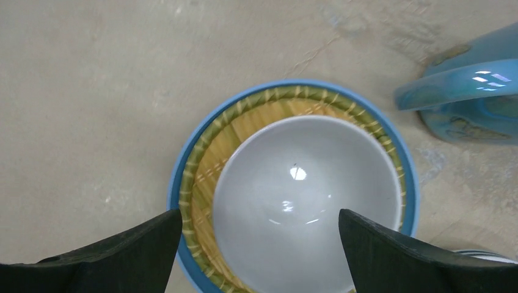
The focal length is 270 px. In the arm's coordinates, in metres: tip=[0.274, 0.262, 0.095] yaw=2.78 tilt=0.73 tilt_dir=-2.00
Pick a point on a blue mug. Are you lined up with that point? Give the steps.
Blue mug: at (463, 97)
Spot straight below the gripper: (255, 197)
Offset right in the picture ≈ 0.114 m
Offset up in the picture ≈ 0.064 m
Picture right, in the arm's axes = (cos(yaw), sin(yaw)) = (cos(2.78), sin(2.78)) = (-0.935, 0.354)
Picture up, in the arm's axes = (-sin(yaw), cos(yaw)) = (-0.354, -0.935)
Move = offset right × picture right + offset up × picture up = 0.114 × (-0.935, 0.354) + 0.064 × (-0.354, -0.935) = (-0.129, -0.019) m
Target = tip + move = (0.274, 0.262) + (-0.129, -0.019) = (0.145, 0.243) m
Distance to move = √((-0.129)² + (-0.019)²) = 0.130 m
Lined up (within 0.02 m)? 0.130 ≥ 0.02, so no
